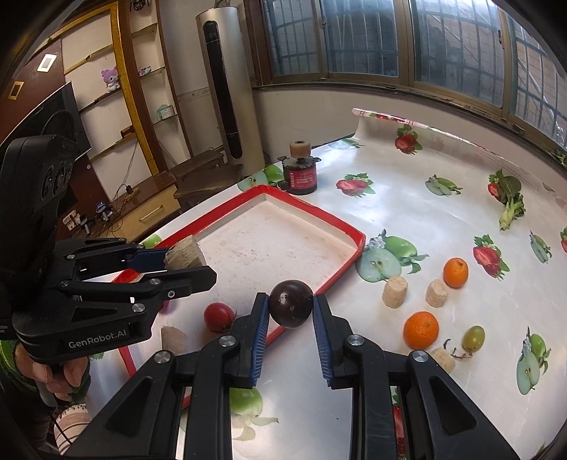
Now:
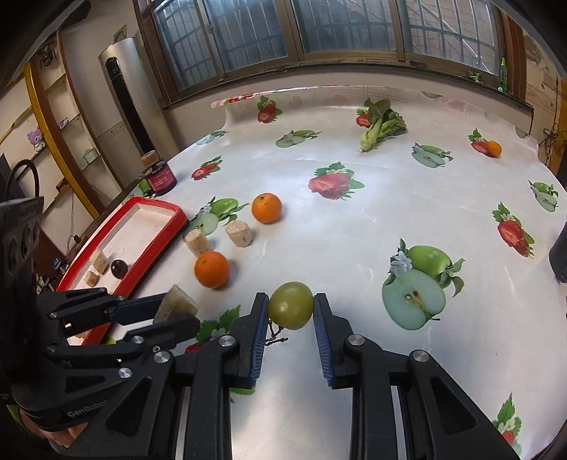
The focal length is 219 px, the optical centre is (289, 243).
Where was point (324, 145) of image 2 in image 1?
[469, 207]
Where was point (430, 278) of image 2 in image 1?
[536, 359]
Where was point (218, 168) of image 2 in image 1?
[372, 191]
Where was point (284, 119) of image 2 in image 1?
[423, 156]
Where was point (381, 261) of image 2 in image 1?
[519, 343]
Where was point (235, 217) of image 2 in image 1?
[418, 267]
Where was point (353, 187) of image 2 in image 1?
[503, 268]
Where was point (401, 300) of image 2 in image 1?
[523, 373]
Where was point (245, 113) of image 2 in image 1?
[381, 132]
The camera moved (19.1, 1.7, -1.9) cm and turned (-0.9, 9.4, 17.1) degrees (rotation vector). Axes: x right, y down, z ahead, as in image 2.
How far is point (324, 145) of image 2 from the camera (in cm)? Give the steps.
In image 1: (469, 207)
Lens distortion: too large to triangulate
Depth: about 37.0 cm
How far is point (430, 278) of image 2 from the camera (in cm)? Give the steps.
In image 1: (536, 359)
Lens distortion: too large to triangulate
Depth: about 16.7 cm
